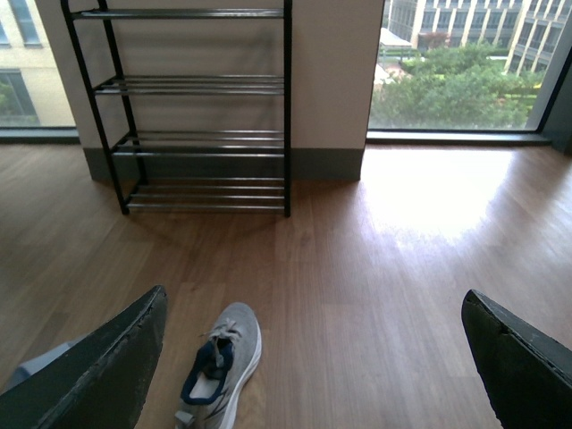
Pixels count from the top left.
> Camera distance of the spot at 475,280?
827 mm
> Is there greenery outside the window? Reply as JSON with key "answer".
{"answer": "yes"}
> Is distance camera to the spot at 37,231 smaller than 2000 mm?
yep
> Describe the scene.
A room with a shiny brown wood-look floor has a tall metal rack with empty shelves against the wall. Large windows look out on trees and buildings. A grey shoe lies on the floor between two dark gripper fingers.
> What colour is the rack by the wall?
The rack is black.
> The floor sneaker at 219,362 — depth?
565 mm
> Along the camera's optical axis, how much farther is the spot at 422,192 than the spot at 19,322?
471 mm
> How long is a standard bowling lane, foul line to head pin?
60 feet, about 18.3 metres
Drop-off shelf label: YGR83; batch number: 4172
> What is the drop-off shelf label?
The drop-off shelf label is YGR83.
